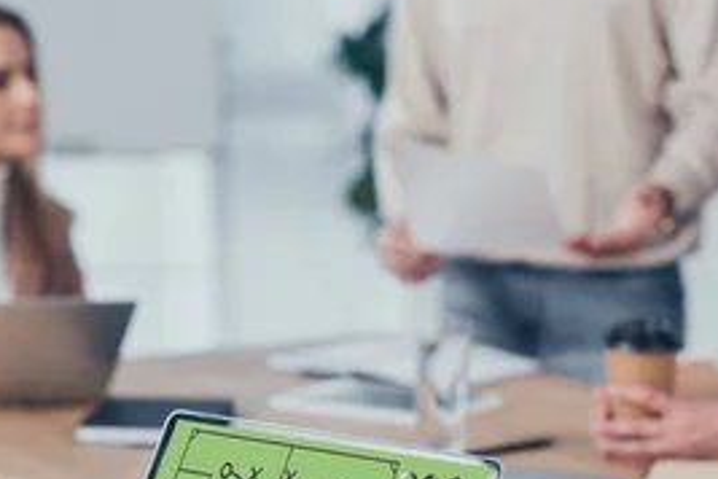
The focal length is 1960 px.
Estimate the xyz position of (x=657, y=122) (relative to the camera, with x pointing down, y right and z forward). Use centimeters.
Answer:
(-20, 51, 338)

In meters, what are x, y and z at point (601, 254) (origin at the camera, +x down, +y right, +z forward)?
(0.02, 0.38, 3.10)

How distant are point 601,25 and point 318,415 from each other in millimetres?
1140

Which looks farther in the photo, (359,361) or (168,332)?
(168,332)

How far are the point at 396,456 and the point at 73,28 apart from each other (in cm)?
324

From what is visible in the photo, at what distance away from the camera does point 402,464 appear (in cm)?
134

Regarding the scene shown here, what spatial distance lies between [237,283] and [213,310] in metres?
0.11

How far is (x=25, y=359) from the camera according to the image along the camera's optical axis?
243cm

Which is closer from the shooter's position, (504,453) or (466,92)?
(504,453)

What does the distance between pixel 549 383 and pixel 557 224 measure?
0.93 feet

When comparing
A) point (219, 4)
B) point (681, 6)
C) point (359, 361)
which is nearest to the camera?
point (359, 361)

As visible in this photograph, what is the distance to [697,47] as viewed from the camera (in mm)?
3277

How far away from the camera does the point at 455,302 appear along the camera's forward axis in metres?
3.43

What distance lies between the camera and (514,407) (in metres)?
2.49

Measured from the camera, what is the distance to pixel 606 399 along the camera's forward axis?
220 centimetres

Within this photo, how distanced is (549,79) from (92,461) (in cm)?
144

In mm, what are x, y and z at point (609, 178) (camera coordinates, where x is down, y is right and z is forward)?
(-104, 428, 3356)

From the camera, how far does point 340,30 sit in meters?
4.98

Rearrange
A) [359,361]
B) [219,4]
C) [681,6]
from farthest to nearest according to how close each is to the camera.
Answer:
[219,4]
[681,6]
[359,361]

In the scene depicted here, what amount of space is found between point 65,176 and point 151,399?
247cm

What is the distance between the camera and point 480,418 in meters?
2.42

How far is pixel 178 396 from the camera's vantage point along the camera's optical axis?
252 centimetres

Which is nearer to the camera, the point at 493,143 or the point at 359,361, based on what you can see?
the point at 359,361
